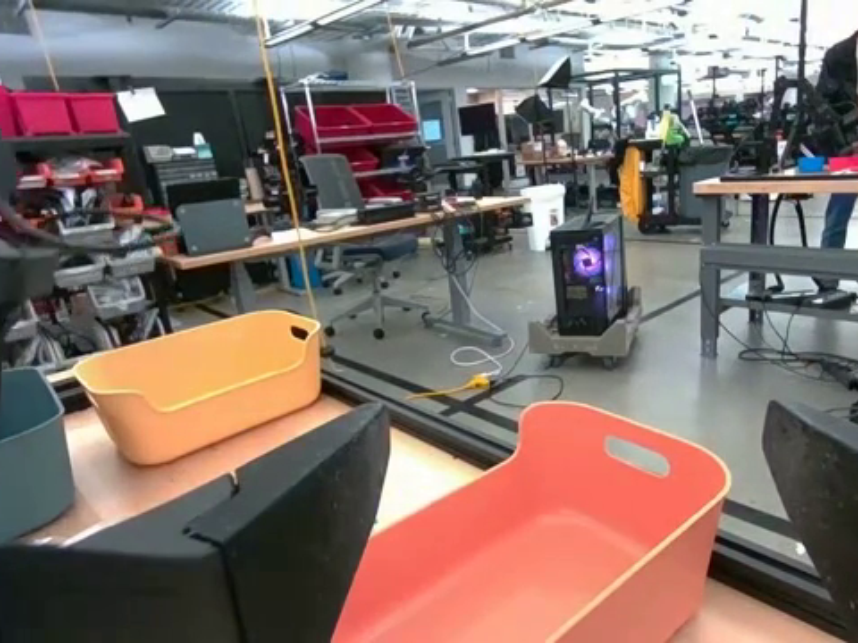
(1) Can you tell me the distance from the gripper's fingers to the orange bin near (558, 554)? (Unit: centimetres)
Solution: 26.9 centimetres
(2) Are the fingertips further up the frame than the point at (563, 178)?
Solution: no
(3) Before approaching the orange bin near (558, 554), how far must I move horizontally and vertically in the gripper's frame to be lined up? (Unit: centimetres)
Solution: 1.3 centimetres right, 19.7 centimetres down
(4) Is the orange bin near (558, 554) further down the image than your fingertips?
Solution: yes
